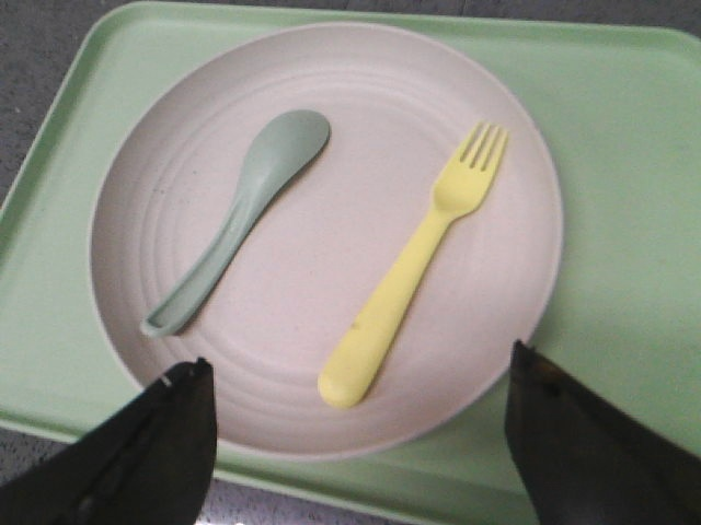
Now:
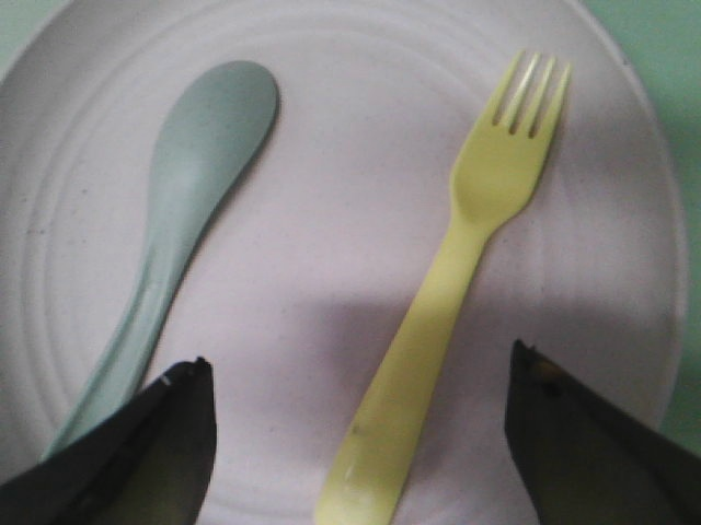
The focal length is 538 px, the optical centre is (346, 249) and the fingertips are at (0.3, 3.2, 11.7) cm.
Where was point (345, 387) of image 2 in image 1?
[348, 307]
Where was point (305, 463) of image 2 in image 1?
[316, 352]
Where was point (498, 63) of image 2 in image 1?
[467, 128]
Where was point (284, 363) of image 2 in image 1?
[310, 287]
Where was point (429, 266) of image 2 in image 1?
[412, 233]
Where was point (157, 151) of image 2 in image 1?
[247, 154]
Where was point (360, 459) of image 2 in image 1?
[355, 345]
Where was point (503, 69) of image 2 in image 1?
[468, 130]
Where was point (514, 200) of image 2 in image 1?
[469, 205]
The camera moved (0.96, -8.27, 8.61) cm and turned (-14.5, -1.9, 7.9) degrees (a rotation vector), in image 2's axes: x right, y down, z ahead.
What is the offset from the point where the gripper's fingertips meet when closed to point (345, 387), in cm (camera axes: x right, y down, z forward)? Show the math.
In image 1: (348, 307)
Lens distortion: small
Without the rotation = (348, 307) rotated by (14.5, 1.9, -7.9) degrees = (364, 168)
Parallax in y = 168 - 387 = -219 px
Pixels from centre = 168 - 249 = -81 px
Depth = (focal length × move down - pixels from centre × move ahead) / parallax = (538 × (-8.27) - (-81) × 8.61) / (-219) = (-4449.26 - (-697.41)) / (-219) = -3751.85 / (-219) = 17.1 cm
Right of the camera = (x - centre x) × depth / focal length = (345 - 346) × 17.1 / 538 = 0.0 cm
Down from the camera = (y - centre y) × depth / focal length = (387 - 249) × 17.1 / 538 = 4.4 cm
Offset = (right, down, depth) - fingertips = (0.0, 4.4, 17.1) - (0.3, 3.2, 11.7) = (-0.3, 1.2, 5.4) cm
If I closed now, would that point be between the fingertips? no
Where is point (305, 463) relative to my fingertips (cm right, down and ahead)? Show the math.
In image 1: (316, 352)
Lens distortion: small
Without the rotation = (316, 352) rotated by (14.5, 1.9, -7.9) degrees = (339, 217)
Parallax in y = 217 - 463 = -246 px
Pixels from centre = 217 - 249 = -32 px
Depth = (focal length × move down - pixels from centre × move ahead) / parallax = (538 × (-8.27) - (-32) × 8.61) / (-246) = (-4449.26 - (-275.52)) / (-246) = -4173.74 / (-246) = 17.0 cm
Right of the camera = (x - centre x) × depth / focal length = (305 - 346) × 17.0 / 538 = -1.3 cm
Down from the camera = (y - centre y) × depth / focal length = (463 - 249) × 17.0 / 538 = 6.8 cm
Offset = (right, down, depth) - fingertips = (-1.3, 6.8, 17.0) - (0.3, 3.2, 11.7) = (-1.6, 3.6, 5.3) cm
If I closed now, would that point be between the fingertips? no
